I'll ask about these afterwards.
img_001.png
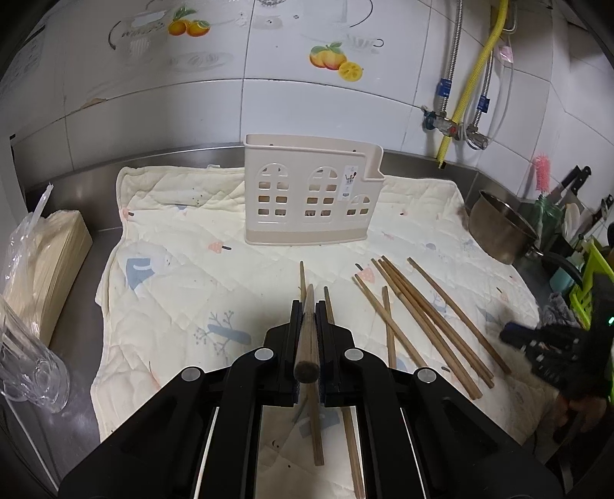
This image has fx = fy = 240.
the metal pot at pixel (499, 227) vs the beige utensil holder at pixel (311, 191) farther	metal pot
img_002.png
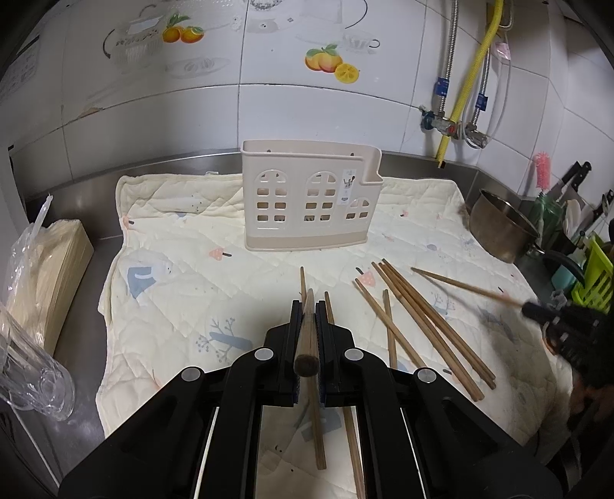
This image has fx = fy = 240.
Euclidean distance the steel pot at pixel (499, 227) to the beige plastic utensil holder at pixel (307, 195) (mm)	386
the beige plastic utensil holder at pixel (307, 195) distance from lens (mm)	288
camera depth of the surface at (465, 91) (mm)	347
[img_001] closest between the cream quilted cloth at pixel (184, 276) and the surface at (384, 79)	cream quilted cloth at pixel (184, 276)
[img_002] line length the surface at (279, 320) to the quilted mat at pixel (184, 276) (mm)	136
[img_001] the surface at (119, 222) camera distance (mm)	318
